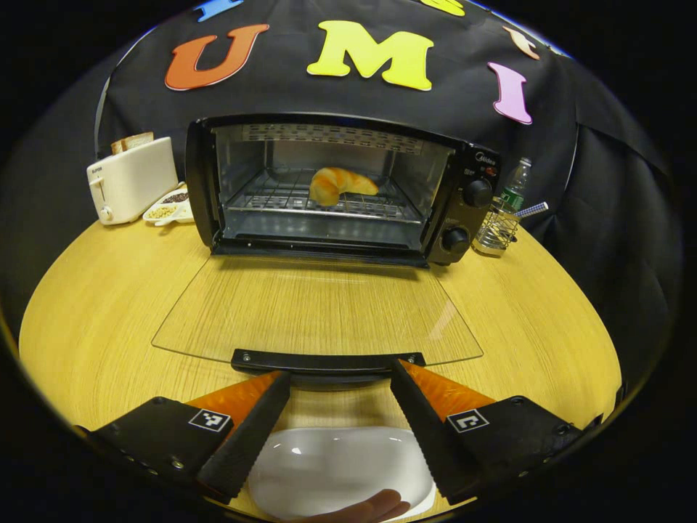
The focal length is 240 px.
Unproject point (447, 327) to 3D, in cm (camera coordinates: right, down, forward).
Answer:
(10.7, 8.1, 22.4)

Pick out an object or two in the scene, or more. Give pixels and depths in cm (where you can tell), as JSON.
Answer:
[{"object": "door handle", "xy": [328, 359], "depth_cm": 15.0}, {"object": "wooden table", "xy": [102, 305]}, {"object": "small dish", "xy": [167, 211], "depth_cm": 31.7}, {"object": "white plate", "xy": [337, 471]}, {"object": "electric oven", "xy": [340, 187]}, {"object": "white toaster", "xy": [131, 187]}]

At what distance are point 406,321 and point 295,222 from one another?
0.190 meters

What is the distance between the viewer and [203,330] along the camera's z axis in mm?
179

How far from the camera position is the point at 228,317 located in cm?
19.9

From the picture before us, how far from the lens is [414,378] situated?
116 millimetres

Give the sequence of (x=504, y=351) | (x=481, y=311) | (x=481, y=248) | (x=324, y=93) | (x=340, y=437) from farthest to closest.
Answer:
(x=324, y=93) > (x=481, y=248) > (x=481, y=311) > (x=504, y=351) > (x=340, y=437)

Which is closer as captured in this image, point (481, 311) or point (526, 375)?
point (526, 375)

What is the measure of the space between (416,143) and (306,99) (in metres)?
0.454

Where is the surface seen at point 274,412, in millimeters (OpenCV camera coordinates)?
(-41, 95, 98)

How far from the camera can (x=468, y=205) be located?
0.744 feet

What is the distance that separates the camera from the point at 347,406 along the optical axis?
146 mm

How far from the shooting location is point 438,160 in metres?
0.215

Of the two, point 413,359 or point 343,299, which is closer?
point 413,359

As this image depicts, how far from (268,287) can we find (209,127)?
202 mm

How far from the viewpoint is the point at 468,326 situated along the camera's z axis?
0.227 metres

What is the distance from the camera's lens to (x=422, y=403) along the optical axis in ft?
0.285

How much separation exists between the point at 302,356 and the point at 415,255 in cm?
19.4
